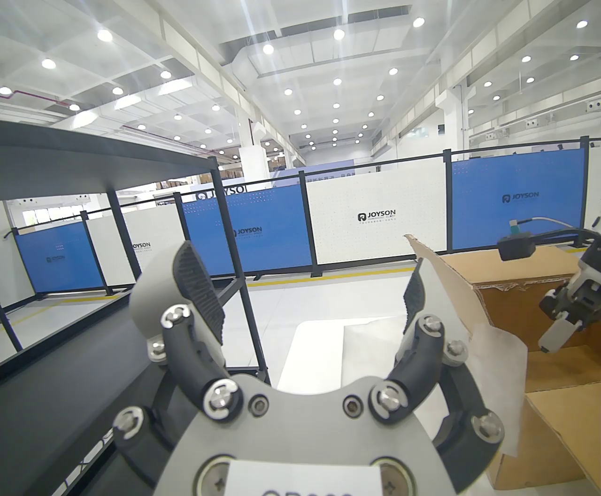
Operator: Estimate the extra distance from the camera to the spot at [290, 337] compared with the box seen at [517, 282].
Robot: Approximately 1.14 m
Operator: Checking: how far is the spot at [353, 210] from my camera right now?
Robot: Approximately 2.37 m
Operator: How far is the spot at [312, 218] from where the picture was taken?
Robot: Approximately 2.45 m
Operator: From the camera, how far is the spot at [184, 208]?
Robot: Approximately 2.50 m
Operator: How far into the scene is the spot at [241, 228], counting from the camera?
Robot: Approximately 2.55 m
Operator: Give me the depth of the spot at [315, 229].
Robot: Approximately 2.48 m
